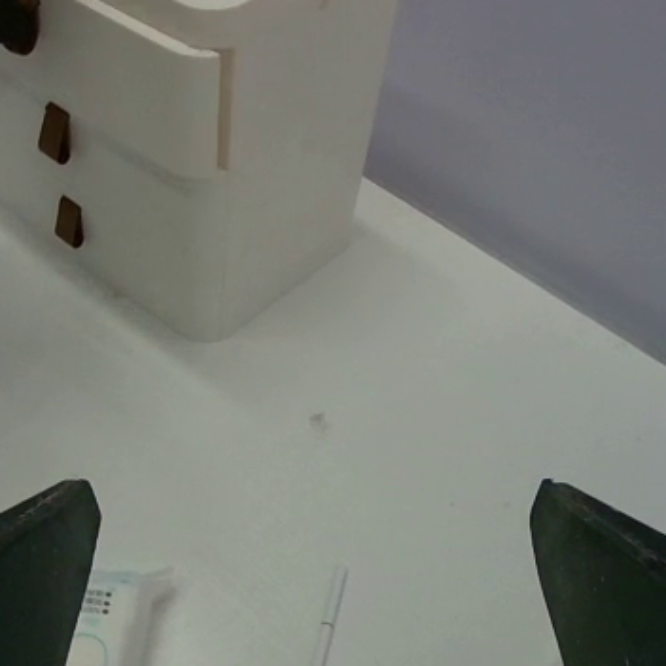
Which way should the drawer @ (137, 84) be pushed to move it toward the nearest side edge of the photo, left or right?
left
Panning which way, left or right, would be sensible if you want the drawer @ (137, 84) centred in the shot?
left
